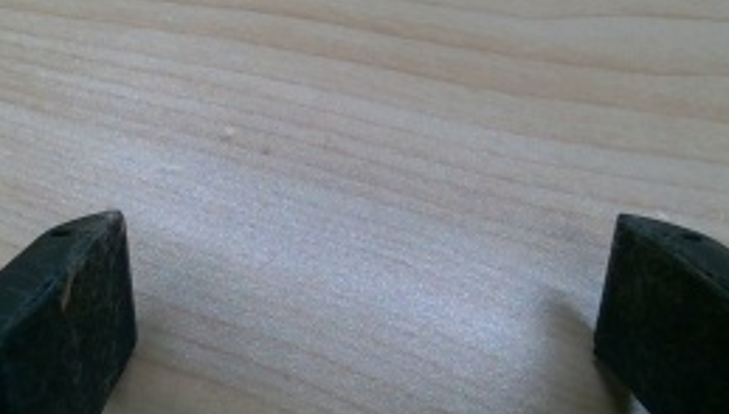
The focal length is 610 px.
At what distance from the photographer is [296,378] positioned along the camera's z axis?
3.81 inches

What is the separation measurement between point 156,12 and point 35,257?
80mm

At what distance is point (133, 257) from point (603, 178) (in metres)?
0.089

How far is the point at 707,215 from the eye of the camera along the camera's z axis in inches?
4.66

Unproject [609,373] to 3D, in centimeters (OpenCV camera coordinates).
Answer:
(4.0, 2.7, 10.2)

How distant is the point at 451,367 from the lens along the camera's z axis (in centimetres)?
10.0

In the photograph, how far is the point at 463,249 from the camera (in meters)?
0.111

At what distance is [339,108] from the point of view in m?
0.124

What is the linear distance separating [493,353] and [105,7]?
109 mm

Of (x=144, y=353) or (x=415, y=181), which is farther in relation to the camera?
(x=415, y=181)

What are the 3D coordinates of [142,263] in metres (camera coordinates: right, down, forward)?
(-0.039, 0.010, 0.104)

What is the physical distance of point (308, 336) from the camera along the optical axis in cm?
10.0

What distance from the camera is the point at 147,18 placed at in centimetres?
13.2

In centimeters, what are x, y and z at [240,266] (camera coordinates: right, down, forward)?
(-2.2, 1.0, 10.6)

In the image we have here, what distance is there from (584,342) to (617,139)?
0.044 m

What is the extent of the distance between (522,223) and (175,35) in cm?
8.2

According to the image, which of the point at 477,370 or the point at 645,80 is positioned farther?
the point at 645,80

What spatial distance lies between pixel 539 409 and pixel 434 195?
0.135 feet

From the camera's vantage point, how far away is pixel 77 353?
7.0 centimetres

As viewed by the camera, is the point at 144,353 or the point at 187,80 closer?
the point at 144,353

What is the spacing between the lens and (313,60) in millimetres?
130
